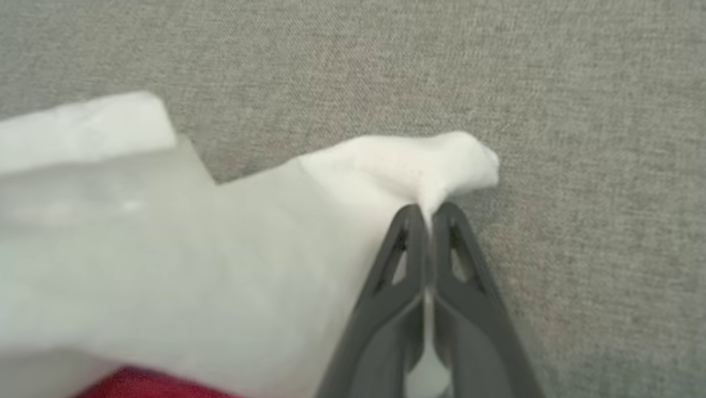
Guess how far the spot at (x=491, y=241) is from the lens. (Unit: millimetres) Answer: Roughly 108 mm from the viewpoint.
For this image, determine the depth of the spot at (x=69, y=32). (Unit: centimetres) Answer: It's about 18.8 cm away.
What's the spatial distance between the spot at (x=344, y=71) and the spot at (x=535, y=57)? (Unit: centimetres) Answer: approx 5.1 cm
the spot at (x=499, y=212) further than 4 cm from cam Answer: Yep
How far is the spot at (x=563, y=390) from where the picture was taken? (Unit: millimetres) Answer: It's 94 mm away.
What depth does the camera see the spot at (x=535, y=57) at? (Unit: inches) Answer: Estimated at 4.8 in.
